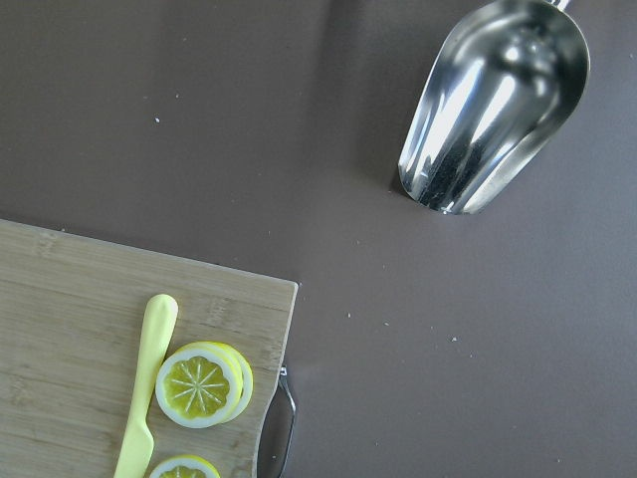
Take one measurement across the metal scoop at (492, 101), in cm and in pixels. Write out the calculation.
Physical span: about 9.1 cm
Edges: (432, 71), (554, 132)
Apparent span = sqrt((554 - 432)^2 + (132 - 71)^2) = 136 px
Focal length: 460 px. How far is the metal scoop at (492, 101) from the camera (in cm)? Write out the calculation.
Depth = focal length * physical span / apparent span = 460 * 9.1 / 136 = 30.8 cm
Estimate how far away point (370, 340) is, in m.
0.35
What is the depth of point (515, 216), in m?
0.34
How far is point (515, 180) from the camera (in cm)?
34.0
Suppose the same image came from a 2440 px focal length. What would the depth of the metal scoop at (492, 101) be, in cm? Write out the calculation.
Depth = focal length * physical span / apparent span = 2440 * 9.1 / 136 = 163.3 cm
